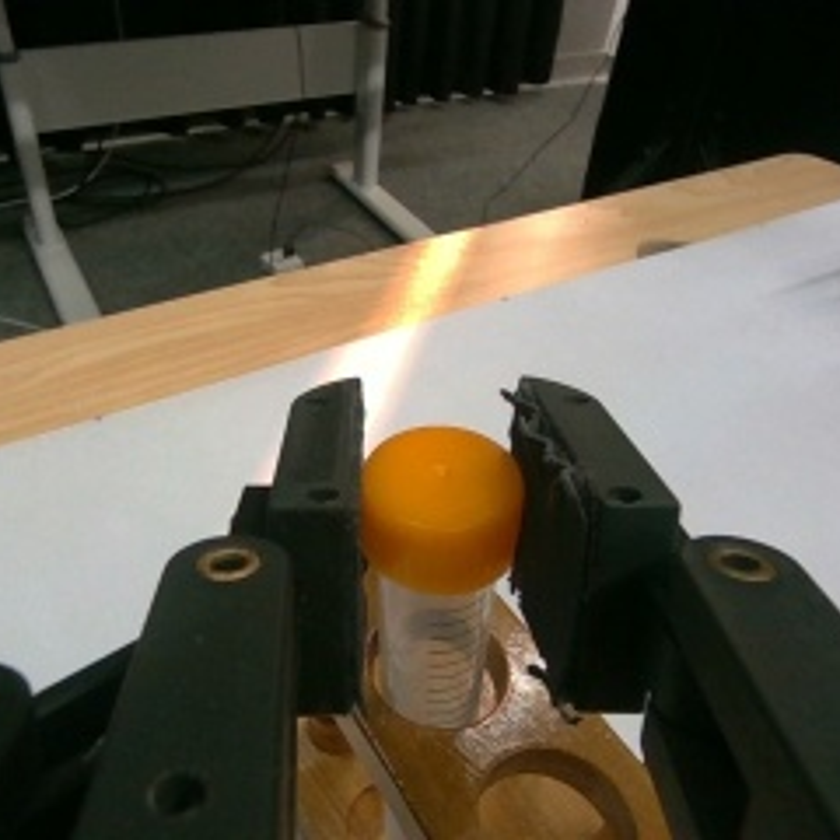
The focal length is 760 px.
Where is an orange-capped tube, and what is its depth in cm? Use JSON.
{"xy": [442, 481], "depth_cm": 9.3}
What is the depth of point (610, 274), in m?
0.402
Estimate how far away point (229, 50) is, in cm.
155.1
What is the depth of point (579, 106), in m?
2.504
